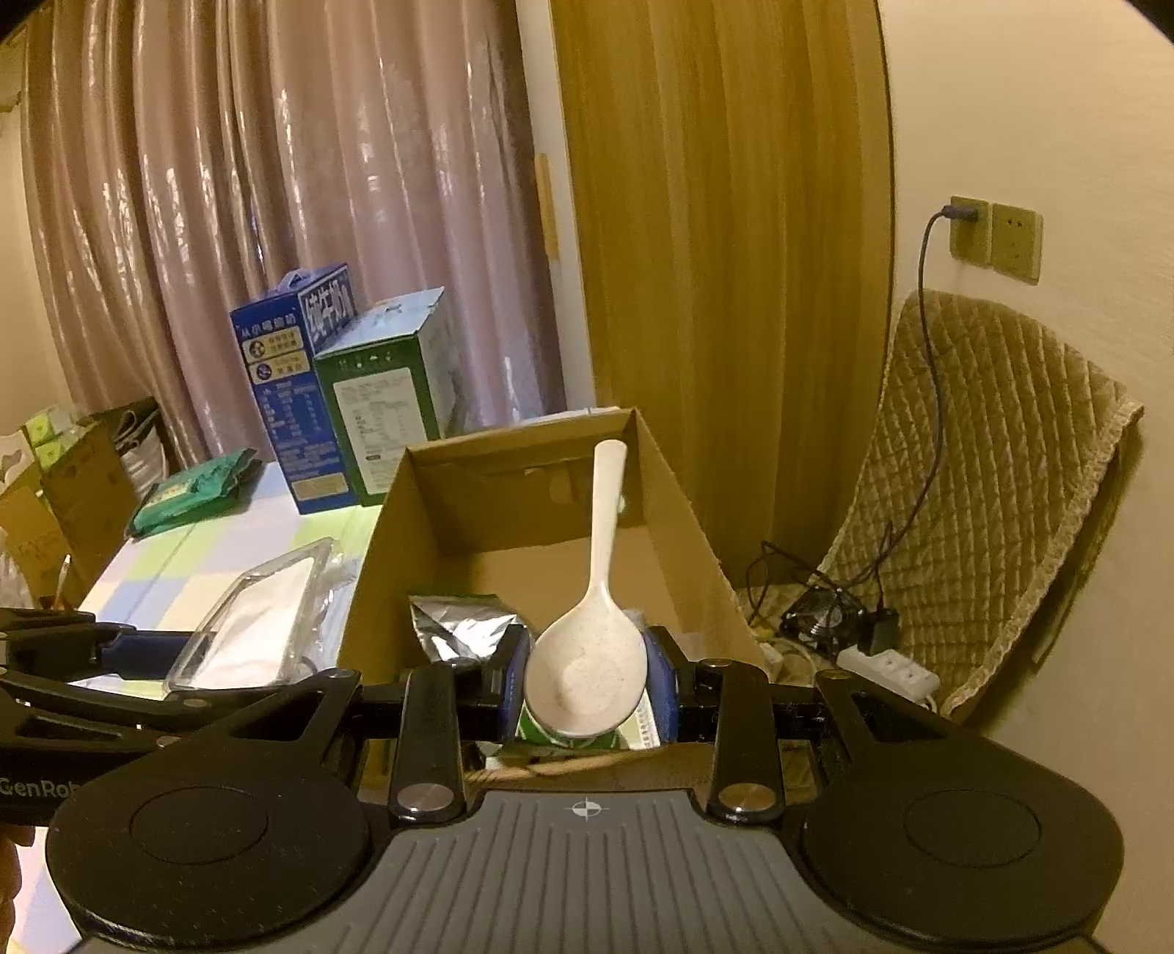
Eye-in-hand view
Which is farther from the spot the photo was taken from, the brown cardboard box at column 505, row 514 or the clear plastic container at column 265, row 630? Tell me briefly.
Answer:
The brown cardboard box, I'd say.
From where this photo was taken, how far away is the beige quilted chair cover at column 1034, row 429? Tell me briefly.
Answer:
It's about 44.6 cm away.
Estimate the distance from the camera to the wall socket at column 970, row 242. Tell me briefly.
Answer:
About 53.0 cm from the camera.
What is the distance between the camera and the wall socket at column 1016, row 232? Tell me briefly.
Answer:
I'd say 44.3 cm.
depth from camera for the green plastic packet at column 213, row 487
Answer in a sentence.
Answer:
The green plastic packet at column 213, row 487 sits about 65.2 cm away.
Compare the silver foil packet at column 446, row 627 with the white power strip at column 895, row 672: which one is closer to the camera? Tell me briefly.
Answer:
the silver foil packet
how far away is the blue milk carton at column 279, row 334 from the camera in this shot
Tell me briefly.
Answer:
About 52.0 cm.
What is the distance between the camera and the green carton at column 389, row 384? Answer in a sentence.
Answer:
The camera is 56.4 cm from the green carton at column 389, row 384.
